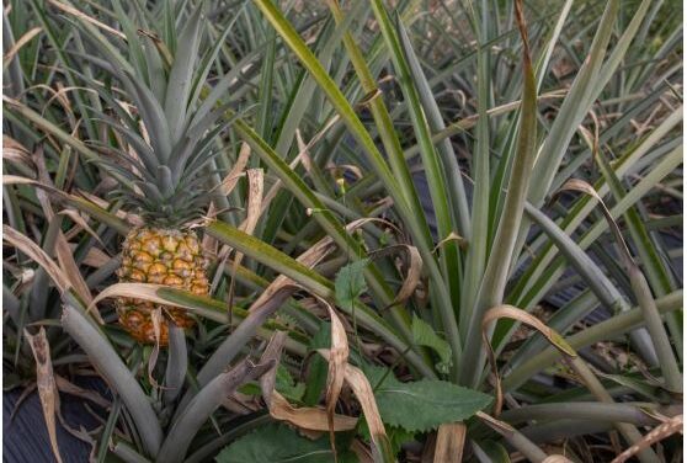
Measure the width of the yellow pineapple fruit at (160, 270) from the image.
11.2 cm wide.
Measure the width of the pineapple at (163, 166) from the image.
13.0 cm wide.
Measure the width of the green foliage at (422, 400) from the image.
6.2 cm wide.
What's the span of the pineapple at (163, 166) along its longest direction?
That's around 37.3 cm.
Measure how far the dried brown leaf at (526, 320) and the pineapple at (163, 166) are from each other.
The distance is about 47.1 cm.
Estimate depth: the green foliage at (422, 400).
Looks like 144.6 cm.
